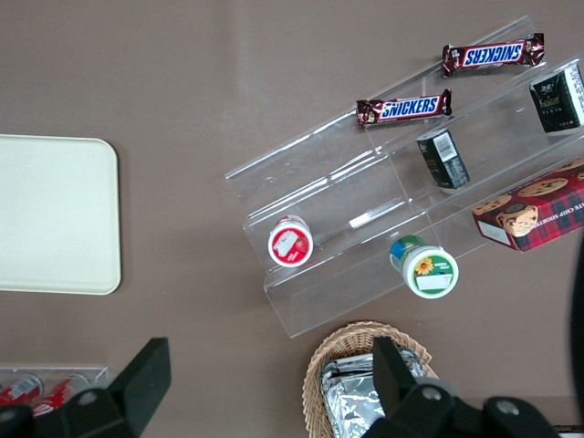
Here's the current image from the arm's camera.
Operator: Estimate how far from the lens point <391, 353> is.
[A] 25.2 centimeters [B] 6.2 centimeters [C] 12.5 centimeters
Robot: C
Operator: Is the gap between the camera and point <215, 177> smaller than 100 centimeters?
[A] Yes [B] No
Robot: A
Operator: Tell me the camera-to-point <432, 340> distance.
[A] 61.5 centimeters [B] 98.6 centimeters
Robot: A
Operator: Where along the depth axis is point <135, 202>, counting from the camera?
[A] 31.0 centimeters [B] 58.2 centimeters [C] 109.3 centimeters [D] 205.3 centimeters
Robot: B
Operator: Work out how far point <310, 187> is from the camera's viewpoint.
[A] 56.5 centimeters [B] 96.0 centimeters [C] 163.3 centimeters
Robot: A
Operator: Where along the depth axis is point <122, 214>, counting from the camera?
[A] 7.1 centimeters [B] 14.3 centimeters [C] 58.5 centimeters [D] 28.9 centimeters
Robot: C
